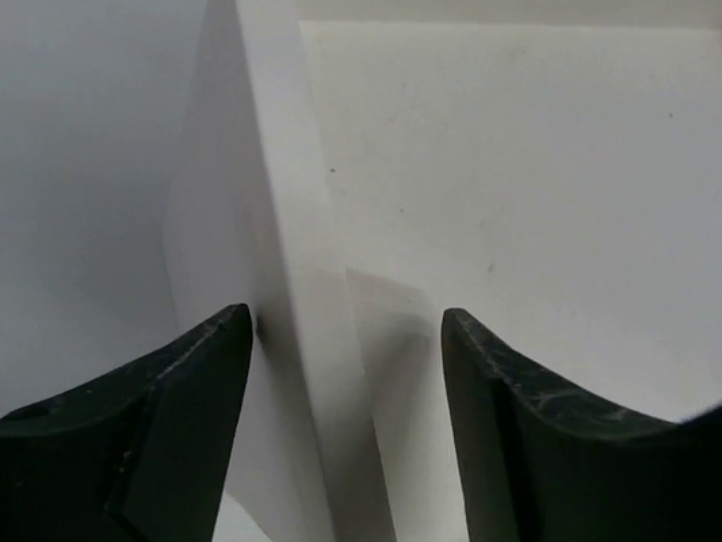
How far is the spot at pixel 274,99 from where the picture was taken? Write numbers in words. one hundred nineteen millimetres
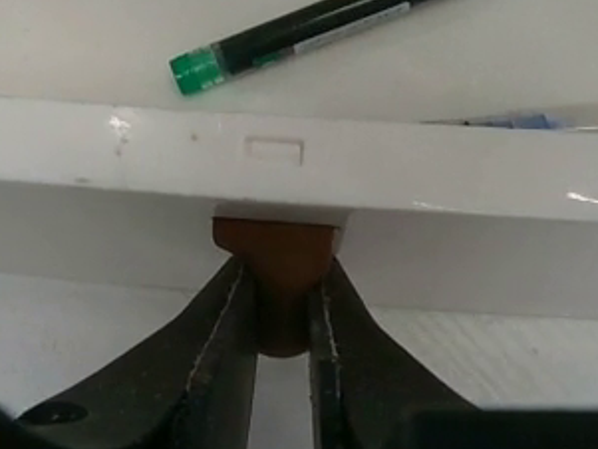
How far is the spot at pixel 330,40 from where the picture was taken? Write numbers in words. one hundred ninety-nine millimetres
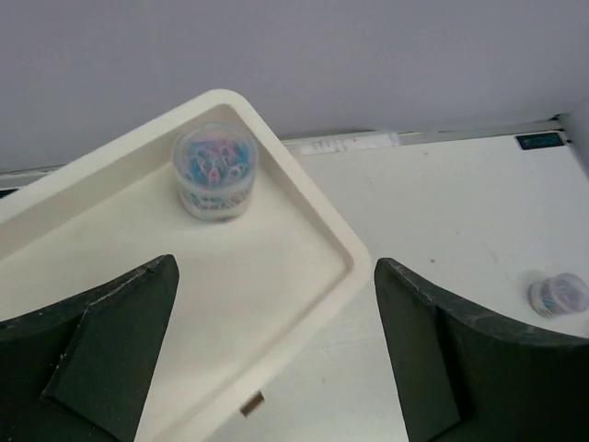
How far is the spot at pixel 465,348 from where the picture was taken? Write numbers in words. seventy-four millimetres
